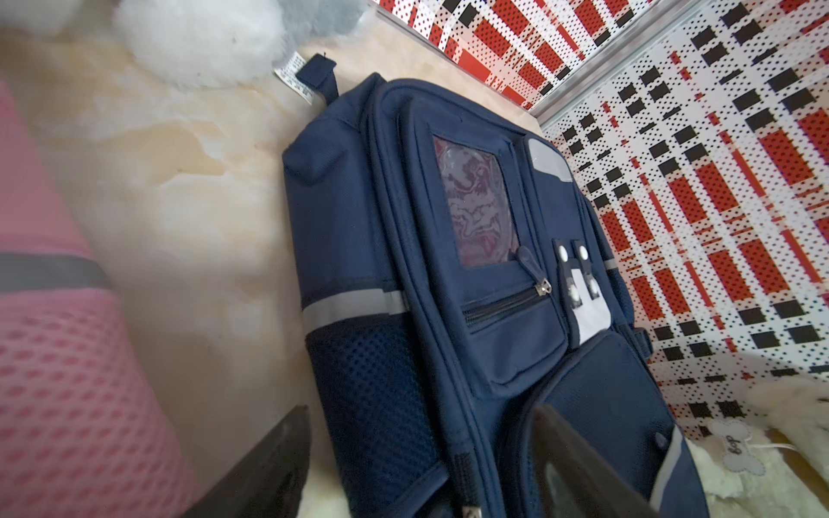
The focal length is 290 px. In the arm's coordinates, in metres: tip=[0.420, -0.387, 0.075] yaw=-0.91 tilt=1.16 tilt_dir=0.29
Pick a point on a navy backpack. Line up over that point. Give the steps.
Navy backpack: pixel (467, 308)
Where the gripper would land: (371, 424)
Offset right in the image ≈ 0.043 m
Offset up in the image ≈ 0.051 m
Image right, in the arm's axes = (cos(yaw), sin(yaw)) = (cos(-0.91), sin(-0.91)) = (0.614, -0.790)
Image up, in the arm's axes = (-sin(yaw), cos(yaw)) = (0.790, 0.614)
Move = offset right × image right + offset up × image up = 0.043 × (0.614, -0.790) + 0.051 × (0.790, 0.614) = (0.067, -0.003) m
New position = tip + move = (0.420, -0.387) + (0.067, -0.003) = (0.487, -0.390) m
Distance to move = √(0.067² + (-0.003)²) = 0.067 m
Lined up before moving (within 0.02 m)? 0.067 ≥ 0.02, so no
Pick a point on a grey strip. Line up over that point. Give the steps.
Grey strip: pixel (349, 304)
Where the gripper would land: (371, 424)
Offset right in the image ≈ -0.017 m
Offset up in the image ≈ 0.041 m
Image right, in the arm's axes = (cos(yaw), sin(yaw)) = (cos(-0.91), sin(-0.91)) = (0.614, -0.790)
Image up, in the arm's axes = (-sin(yaw), cos(yaw)) = (0.790, 0.614)
Move = offset right × image right + offset up × image up = -0.017 × (0.614, -0.790) + 0.041 × (0.790, 0.614) = (0.022, 0.039) m
New position = tip + move = (0.420, -0.387) + (0.022, 0.039) = (0.442, -0.348) m
Distance to move = √(0.022² + 0.039²) = 0.045 m
Lined up before moving (within 0.02 m)? 0.045 ≥ 0.02, so no
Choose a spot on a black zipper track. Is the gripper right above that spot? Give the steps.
Black zipper track: pixel (502, 308)
Where the gripper would land: (371, 424)
Offset right in the image ≈ 0.078 m
Offset up in the image ≈ 0.060 m
Image right, in the arm's axes = (cos(yaw), sin(yaw)) = (cos(-0.91), sin(-0.91)) = (0.614, -0.790)
Image up, in the arm's axes = (-sin(yaw), cos(yaw)) = (0.790, 0.614)
Move = offset right × image right + offset up × image up = 0.078 × (0.614, -0.790) + 0.060 × (0.790, 0.614) = (0.095, -0.025) m
New position = tip + move = (0.420, -0.387) + (0.095, -0.025) = (0.515, -0.412) m
Distance to move = √(0.095² + (-0.025)²) = 0.098 m
Lined up (within 0.02 m)? 0.098 ≥ 0.02, so no
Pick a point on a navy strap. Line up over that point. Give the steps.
Navy strap: pixel (315, 74)
Where the gripper would land: (371, 424)
Offset right in the image ≈ -0.054 m
Offset up in the image ≈ 0.190 m
Image right, in the arm's axes = (cos(yaw), sin(yaw)) = (cos(-0.91), sin(-0.91)) = (0.614, -0.790)
Image up, in the arm's axes = (-sin(yaw), cos(yaw)) = (0.790, 0.614)
Move = offset right × image right + offset up × image up = -0.054 × (0.614, -0.790) + 0.190 × (0.790, 0.614) = (0.117, 0.159) m
New position = tip + move = (0.420, -0.387) + (0.117, 0.159) = (0.537, -0.228) m
Distance to move = √(0.117² + 0.159²) = 0.197 m
Lined up before moving (within 0.02 m)? 0.197 ≥ 0.02, so no
